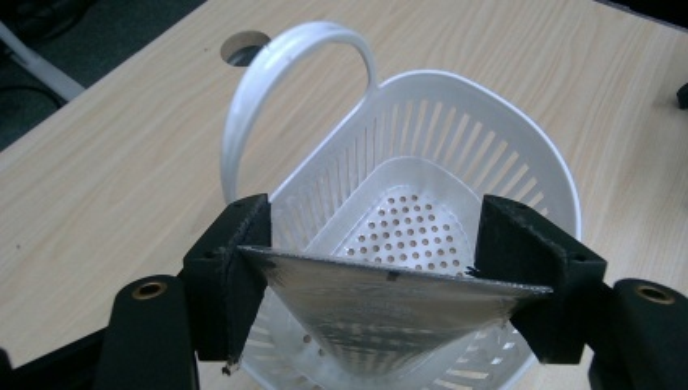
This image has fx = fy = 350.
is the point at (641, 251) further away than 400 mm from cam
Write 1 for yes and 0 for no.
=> 0
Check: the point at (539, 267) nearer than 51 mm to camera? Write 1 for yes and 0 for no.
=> 0
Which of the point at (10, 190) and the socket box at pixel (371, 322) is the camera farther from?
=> socket box not found
